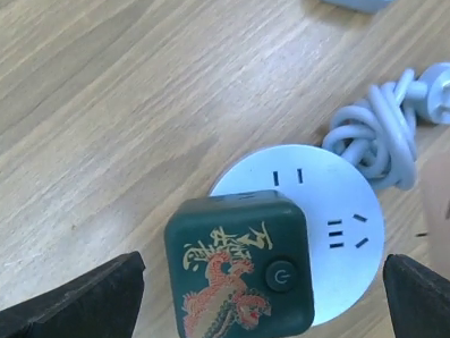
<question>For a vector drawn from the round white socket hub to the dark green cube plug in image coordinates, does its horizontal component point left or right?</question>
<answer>left</answer>
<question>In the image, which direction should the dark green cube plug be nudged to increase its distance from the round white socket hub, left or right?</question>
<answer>left</answer>
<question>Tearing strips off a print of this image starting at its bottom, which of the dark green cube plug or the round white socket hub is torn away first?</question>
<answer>the dark green cube plug</answer>
